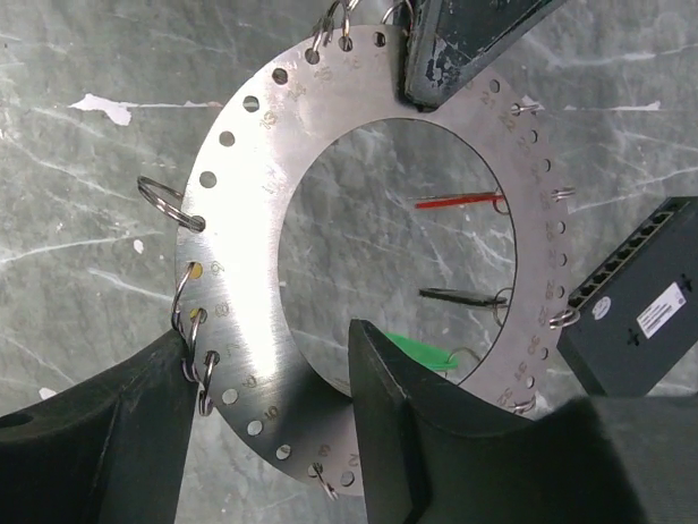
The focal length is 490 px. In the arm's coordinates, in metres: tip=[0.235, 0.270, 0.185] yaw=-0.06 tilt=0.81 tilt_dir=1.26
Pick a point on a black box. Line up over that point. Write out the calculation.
Black box: pixel (657, 294)
Where the gripper would land: (275, 331)
Error right in the image ~ 0.342 m
Error up in the image ~ -0.021 m, after correcting for the viewing angle (in raw pixels, the point is above the landing spot)
Image right, in the arm's axes = (cos(yaw), sin(yaw)) = (cos(-0.06), sin(-0.06)) = (0.998, -0.060)
Image up, in the arm's axes = (-sin(yaw), cos(yaw)) = (0.060, 0.998)
Move = error right * image right + error up * image up = 0.342 * (0.998, -0.060) + (-0.021) * (0.060, 0.998) = (0.340, -0.041) m
Target = tip + move = (0.235, 0.270) + (0.340, -0.041) = (0.575, 0.229) m
Length of the move = sqrt(0.340**2 + (-0.041)**2) = 0.342 m
Lined up to begin with (within 0.02 m)? 0.342 >= 0.02, so no
